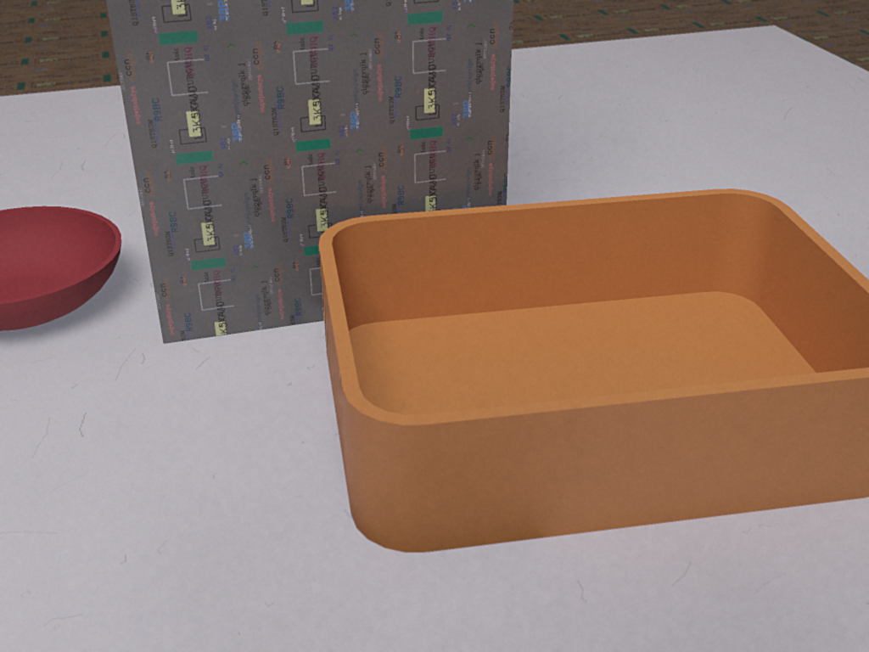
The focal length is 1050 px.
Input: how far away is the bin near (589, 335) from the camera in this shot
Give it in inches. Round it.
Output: 20 inches.
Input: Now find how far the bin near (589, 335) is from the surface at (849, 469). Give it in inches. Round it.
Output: 6 inches.
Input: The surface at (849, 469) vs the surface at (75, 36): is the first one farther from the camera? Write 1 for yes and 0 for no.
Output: 0
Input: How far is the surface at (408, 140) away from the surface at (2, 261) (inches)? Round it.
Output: 9 inches.
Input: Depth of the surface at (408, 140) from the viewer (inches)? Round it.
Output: 19 inches.
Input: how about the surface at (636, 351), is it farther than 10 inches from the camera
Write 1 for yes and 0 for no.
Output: 1
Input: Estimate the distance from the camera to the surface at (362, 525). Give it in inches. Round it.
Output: 15 inches.
